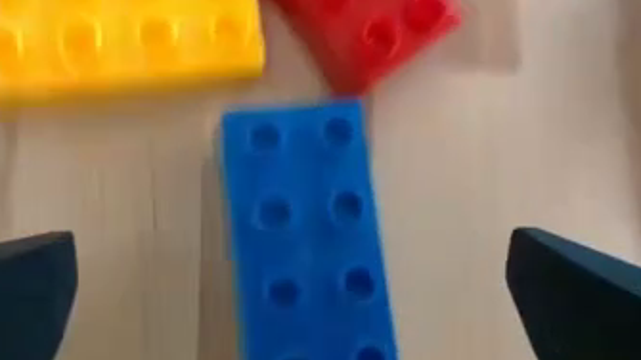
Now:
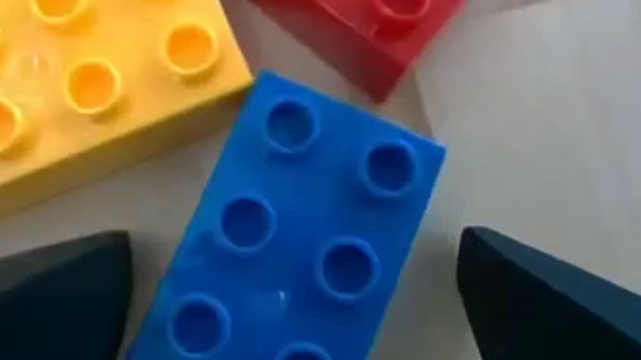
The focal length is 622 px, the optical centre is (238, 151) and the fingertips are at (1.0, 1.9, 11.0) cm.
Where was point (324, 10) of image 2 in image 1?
[326, 30]
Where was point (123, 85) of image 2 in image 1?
[177, 40]
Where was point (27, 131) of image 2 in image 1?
[102, 52]
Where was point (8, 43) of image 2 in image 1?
out of view
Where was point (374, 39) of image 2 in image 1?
[353, 60]
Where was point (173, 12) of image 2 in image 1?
out of view
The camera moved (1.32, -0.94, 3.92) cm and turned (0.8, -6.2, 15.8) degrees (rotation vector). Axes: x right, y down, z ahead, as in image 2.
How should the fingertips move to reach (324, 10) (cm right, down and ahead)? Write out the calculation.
In image 1: (326, 30)
Lens distortion: small
Corrected for the turn = (326, 30) rotated by (-0.8, 6.2, -15.8) degrees = (359, 8)
Disparity in x = 359 - 324 = 35 px
Pixels from centre = 359 - 238 = 121 px
Depth = (focal length · move right - pixels from centre · move ahead) / disparity = (622 · 1.32 - 121 · 3.92) / 35 = (821.04 - 474.32) / 35 = 346.72 / 35 = 9.9 cm
Right of the camera = (x - centre x) · depth / focal length = (324 - 238) · 9.9 / 622 = 1.4 cm
Down from the camera = (y - centre y) · depth / focal length = (10 - 151) · 9.9 / 622 = -2.2 cm
Offset = (right, down, depth) - fingertips = (1.4, -2.2, 9.9) - (1.0, 1.9, 11.0) = (0.4, -4.1, -1.1) cm
Between the fingers? no
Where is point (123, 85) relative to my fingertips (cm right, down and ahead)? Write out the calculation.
In image 1: (177, 40)
Lens distortion: small
Corrected for the turn = (177, 40) rotated by (-0.8, 6.2, -15.8) degrees = (217, 61)
Disparity in x = 217 - 123 = 94 px
Pixels from centre = 217 - 238 = -21 px
Depth = (focal length · move right - pixels from centre · move ahead) / disparity = (622 · 1.32 - (-21) · 3.92) / 94 = (821.04 - (-82.32)) / 94 = 903.36 / 94 = 9.6 cm
Right of the camera = (x - centre x) · depth / focal length = (123 - 238) · 9.6 / 622 = -1.8 cm
Down from the camera = (y - centre y) · depth / focal length = (85 - 151) · 9.6 / 622 = -1.0 cm
Offset = (right, down, depth) - fingertips = (-1.8, -1.0, 9.6) - (1.0, 1.9, 11.0) = (-2.8, -2.9, -1.4) cm
Between the fingers? no
